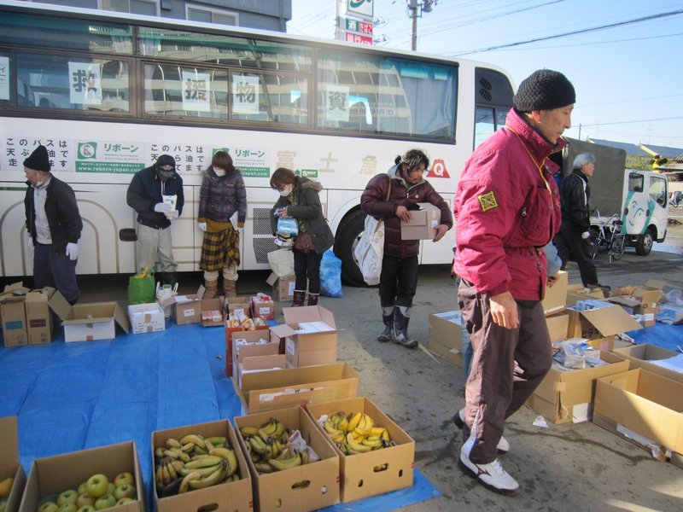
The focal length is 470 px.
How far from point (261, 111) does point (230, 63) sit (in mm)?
687

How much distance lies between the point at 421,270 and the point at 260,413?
21.7 ft

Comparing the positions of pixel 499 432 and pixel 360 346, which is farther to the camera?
pixel 360 346

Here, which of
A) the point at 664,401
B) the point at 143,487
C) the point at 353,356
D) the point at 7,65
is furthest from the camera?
the point at 7,65

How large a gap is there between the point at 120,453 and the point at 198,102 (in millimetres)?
4748

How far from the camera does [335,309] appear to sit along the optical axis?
19.6 ft

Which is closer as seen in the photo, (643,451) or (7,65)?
(643,451)

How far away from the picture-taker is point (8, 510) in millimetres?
1782

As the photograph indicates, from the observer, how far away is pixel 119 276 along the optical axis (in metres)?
7.48

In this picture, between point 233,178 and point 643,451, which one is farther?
point 233,178

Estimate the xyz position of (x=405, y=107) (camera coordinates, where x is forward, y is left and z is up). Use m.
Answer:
(6.85, -0.94, 2.16)

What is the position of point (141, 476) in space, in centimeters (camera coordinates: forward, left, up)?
(204, 87, -96)

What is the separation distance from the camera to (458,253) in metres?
2.41

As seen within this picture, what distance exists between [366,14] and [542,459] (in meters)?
13.6

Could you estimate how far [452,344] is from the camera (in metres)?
4.33

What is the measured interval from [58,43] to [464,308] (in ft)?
18.1

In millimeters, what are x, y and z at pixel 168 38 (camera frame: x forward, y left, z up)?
(5727, 2106, 2647)

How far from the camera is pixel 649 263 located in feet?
38.1

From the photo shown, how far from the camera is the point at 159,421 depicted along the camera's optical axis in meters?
3.19

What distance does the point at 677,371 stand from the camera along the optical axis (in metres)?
3.41

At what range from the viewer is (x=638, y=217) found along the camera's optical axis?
1255 centimetres

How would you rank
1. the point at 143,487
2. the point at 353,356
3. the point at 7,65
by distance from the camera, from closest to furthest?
the point at 143,487 < the point at 353,356 < the point at 7,65

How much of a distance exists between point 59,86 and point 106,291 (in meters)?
2.68
